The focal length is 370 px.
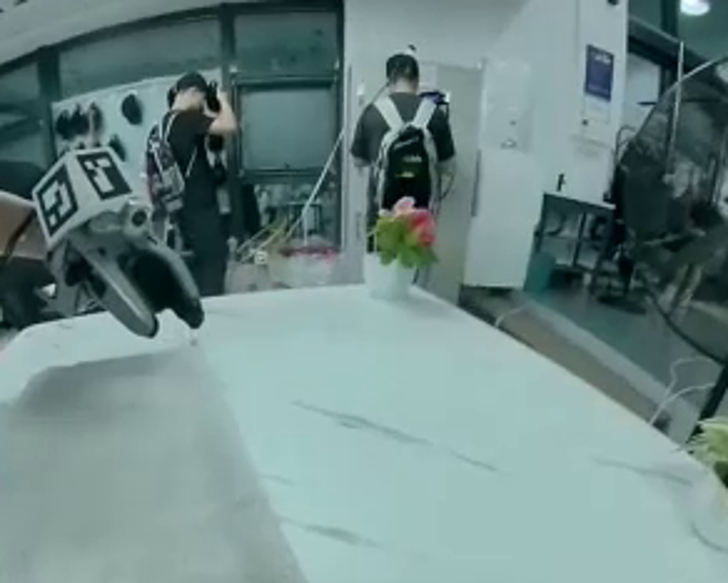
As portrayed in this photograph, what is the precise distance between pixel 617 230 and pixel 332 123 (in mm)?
2664

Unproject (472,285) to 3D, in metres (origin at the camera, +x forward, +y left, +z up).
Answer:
(2.986, -0.836, 0.069)

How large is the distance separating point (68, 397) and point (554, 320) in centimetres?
271.9

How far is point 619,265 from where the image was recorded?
11.229ft

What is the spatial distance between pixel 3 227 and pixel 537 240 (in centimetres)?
339.3

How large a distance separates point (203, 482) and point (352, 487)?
0.099m

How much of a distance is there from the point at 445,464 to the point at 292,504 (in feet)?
0.367

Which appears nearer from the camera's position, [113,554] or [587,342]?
[113,554]

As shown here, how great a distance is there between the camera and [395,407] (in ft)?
1.026

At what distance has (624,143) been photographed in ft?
10.853

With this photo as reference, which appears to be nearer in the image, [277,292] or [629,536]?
[629,536]

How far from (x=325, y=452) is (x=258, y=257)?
2.773m

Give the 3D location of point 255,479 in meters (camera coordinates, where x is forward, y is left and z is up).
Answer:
(0.213, 0.070, -0.118)

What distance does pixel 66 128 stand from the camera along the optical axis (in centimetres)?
299.5

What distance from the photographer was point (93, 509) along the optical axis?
171 millimetres

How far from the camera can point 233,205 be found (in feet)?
11.012

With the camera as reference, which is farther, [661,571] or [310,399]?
[310,399]

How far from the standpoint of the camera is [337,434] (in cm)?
26.9

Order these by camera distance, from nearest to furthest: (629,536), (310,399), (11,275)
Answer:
(629,536)
(310,399)
(11,275)

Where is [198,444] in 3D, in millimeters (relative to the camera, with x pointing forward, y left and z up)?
(244, 123, -107)

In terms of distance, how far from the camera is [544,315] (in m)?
2.619

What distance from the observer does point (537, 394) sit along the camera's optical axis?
0.355 metres

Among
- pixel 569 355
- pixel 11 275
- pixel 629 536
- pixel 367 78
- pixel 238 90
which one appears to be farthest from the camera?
pixel 238 90
